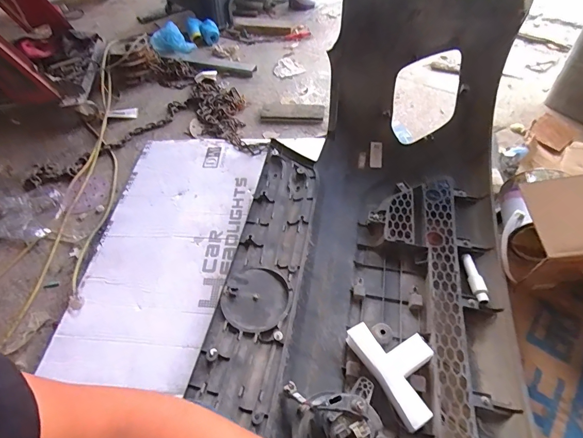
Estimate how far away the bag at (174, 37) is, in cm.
149.1
